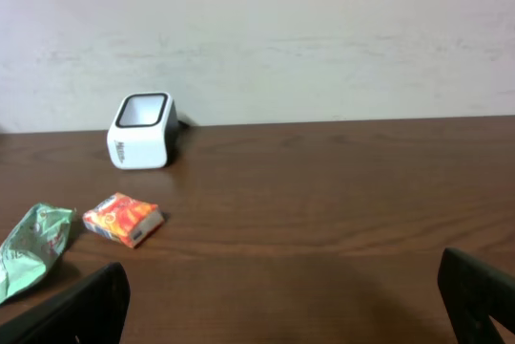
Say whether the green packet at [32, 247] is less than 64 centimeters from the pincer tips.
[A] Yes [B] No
A
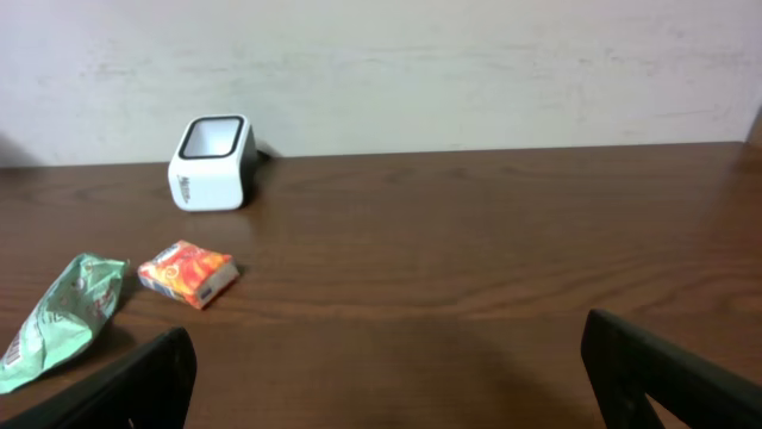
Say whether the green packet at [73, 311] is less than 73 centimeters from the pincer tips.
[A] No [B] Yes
B
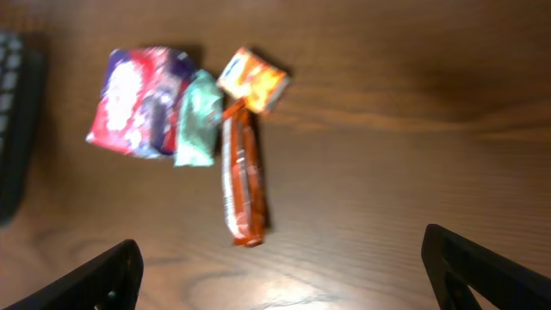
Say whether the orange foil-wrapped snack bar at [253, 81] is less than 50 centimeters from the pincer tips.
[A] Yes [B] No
A
